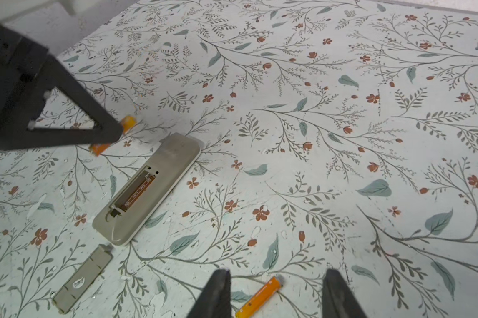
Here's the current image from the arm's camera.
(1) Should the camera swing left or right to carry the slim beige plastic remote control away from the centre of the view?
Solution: Right
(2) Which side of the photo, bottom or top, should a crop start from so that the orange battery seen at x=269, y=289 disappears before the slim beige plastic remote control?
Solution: Bottom
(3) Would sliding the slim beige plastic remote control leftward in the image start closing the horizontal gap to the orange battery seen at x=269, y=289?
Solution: No
